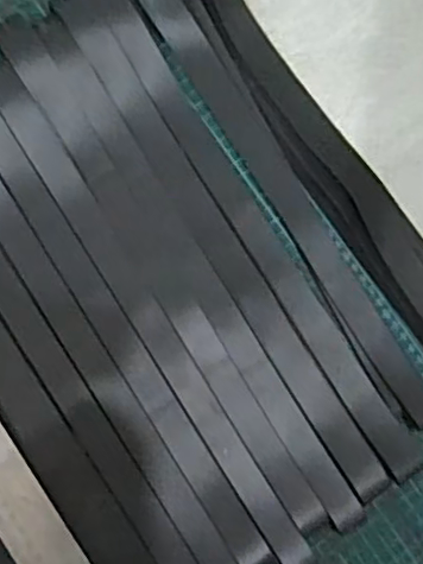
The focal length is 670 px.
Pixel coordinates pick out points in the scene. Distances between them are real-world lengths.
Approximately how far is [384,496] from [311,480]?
5.5cm

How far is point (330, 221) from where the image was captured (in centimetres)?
48.7

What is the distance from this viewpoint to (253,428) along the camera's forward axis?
452mm

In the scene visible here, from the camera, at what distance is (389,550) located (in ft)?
1.489

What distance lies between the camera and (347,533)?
0.447 m

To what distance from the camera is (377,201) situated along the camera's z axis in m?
0.496

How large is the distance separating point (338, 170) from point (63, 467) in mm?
285

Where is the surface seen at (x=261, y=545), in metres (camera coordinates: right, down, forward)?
(0.034, 0.176, 0.435)

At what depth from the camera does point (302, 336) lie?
46.9 cm

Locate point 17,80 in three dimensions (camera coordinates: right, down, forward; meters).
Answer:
(-0.130, -0.135, 0.458)

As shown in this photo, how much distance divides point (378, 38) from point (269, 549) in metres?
0.380

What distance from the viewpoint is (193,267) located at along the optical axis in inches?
18.32

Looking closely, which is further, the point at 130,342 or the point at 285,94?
the point at 285,94

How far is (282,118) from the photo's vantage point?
497 mm

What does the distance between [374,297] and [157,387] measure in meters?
0.167

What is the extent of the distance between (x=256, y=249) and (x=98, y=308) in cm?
11.7

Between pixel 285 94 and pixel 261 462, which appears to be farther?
pixel 285 94

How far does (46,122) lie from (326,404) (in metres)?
0.271

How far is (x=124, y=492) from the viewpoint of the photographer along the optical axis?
436 mm

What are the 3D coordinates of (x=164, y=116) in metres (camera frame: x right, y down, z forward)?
(-0.033, -0.114, 0.476)

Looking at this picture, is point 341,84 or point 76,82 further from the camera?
point 341,84
